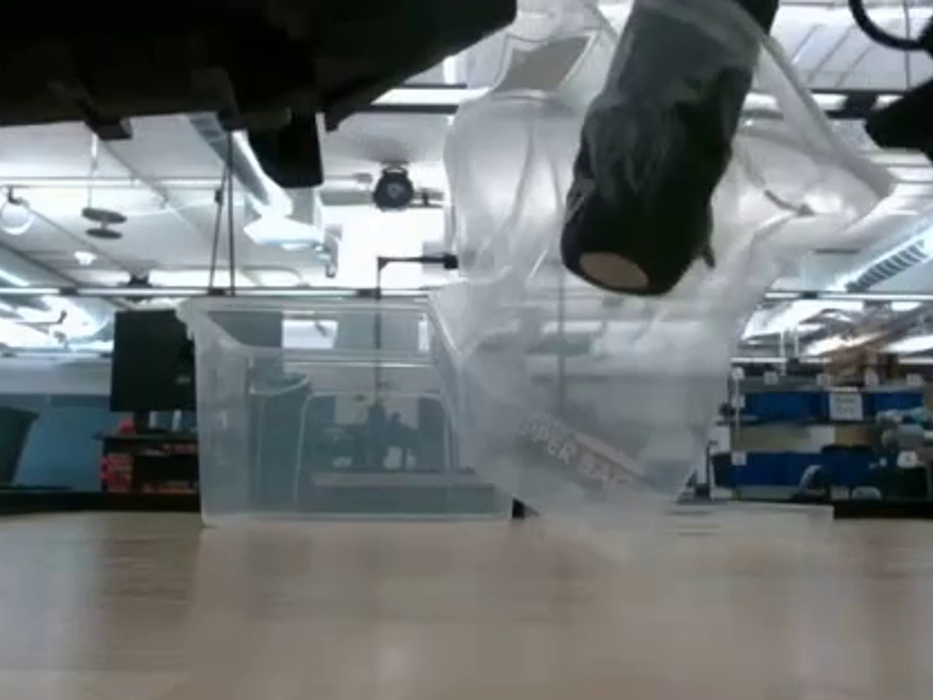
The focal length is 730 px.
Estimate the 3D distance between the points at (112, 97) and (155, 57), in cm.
2.1
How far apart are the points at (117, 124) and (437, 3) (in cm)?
11.4
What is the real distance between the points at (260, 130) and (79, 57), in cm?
8.9
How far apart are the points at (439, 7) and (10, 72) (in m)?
0.13
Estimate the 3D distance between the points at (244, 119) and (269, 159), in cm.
4.2
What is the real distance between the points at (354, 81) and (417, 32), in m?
0.03
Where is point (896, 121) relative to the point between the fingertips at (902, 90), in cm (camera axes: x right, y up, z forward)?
0.6, -0.4, 1.5
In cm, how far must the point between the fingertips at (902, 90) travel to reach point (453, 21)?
13.9
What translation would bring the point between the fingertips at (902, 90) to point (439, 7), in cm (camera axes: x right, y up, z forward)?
-13.7, 3.8, 2.5
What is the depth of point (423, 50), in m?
0.25
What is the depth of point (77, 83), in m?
0.21
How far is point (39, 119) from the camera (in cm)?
23.3
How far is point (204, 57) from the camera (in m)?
0.21
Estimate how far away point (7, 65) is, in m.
0.21
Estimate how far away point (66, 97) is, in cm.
22.0
